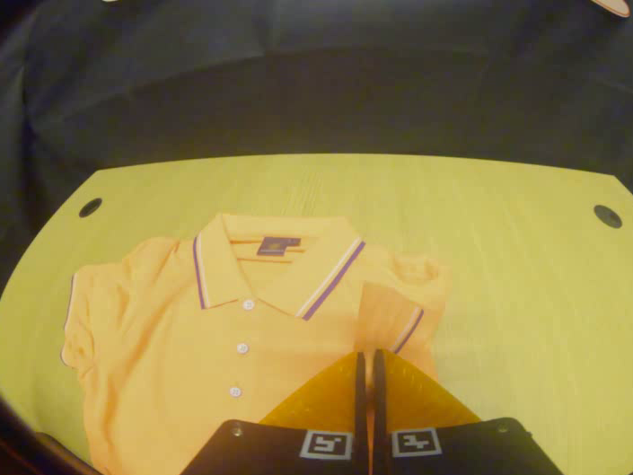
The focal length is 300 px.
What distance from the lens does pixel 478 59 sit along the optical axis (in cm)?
26.9

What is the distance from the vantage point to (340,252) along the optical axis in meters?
0.259

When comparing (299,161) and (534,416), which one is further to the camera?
(299,161)

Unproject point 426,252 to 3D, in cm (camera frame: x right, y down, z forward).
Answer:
(10.2, 1.7, 25.5)

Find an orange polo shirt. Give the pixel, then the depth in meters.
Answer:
[195, 348], 0.201 meters

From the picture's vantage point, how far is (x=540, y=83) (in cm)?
26.1

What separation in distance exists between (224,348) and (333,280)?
11.1cm

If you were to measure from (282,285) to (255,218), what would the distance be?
0.101 meters

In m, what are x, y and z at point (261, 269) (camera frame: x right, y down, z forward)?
(-0.049, 0.032, 0.252)

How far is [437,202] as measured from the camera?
30.8 centimetres

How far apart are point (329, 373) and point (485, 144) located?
0.416m

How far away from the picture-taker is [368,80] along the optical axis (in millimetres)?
330

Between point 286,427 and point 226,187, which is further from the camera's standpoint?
point 226,187

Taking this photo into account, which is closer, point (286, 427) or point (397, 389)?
point (286, 427)

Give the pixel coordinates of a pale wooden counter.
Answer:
(528, 258)

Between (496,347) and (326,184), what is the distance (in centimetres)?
28.1

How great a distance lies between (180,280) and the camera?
0.254 m

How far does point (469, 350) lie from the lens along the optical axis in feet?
0.584

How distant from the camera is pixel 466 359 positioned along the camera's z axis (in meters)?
0.173
